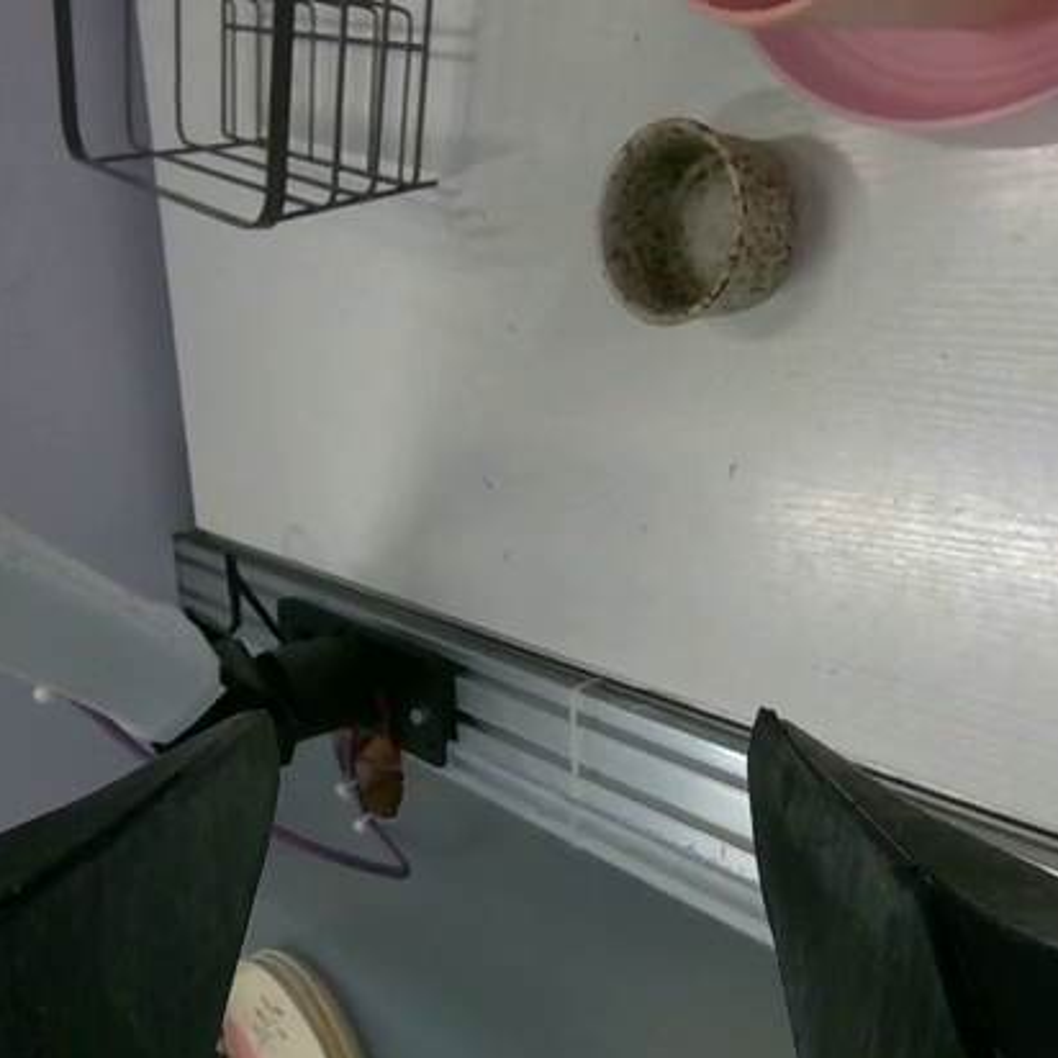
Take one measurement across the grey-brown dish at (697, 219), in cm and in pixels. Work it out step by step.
Real span ≈ 7.6 cm
Edges: (599, 222), (794, 222)
Span in pixels = 794 − 599 = 195 px
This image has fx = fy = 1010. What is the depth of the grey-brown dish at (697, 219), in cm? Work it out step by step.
Distance = focal length × real span ÷ span in pixels = 1010 × 7.6 ÷ 195 = 39.4 cm
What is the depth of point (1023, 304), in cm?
32.0
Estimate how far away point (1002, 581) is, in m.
0.345
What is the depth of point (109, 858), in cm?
9.3
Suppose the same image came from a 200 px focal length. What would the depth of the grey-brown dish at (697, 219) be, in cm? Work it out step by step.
Distance = focal length × real span ÷ span in pixels = 200 × 7.6 ÷ 195 = 7.8 cm
